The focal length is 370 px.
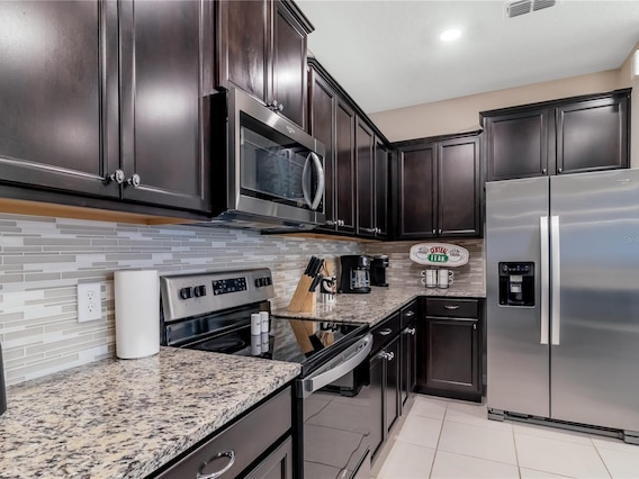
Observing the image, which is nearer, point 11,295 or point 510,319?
point 11,295

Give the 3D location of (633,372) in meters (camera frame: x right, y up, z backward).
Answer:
(2.03, -0.87, -2.48)

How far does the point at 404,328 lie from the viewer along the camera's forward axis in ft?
8.77

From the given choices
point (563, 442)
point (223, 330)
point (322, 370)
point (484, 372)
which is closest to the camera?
point (322, 370)

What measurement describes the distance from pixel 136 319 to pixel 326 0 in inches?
78.9

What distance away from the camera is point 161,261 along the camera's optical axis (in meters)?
1.47

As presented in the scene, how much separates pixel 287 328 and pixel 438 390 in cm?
199

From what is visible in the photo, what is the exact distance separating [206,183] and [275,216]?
1.07 feet

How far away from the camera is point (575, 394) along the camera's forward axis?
260cm

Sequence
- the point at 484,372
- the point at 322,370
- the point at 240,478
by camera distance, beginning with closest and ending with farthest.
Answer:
the point at 240,478 → the point at 322,370 → the point at 484,372

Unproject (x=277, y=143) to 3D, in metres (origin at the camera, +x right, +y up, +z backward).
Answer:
(-0.18, 0.40, -1.51)

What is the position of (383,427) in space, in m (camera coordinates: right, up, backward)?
(0.35, -1.05, -2.07)

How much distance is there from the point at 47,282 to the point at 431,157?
3.20 meters

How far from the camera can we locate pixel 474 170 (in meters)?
3.37

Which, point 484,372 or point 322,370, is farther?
point 484,372

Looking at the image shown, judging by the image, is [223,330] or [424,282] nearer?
[223,330]

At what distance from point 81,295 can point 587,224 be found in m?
2.94

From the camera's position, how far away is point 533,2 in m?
2.20

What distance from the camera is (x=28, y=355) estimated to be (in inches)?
39.3

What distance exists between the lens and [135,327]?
3.96 ft

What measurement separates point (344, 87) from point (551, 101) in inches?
64.7

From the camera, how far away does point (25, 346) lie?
99cm

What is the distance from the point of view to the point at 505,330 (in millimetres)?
2788
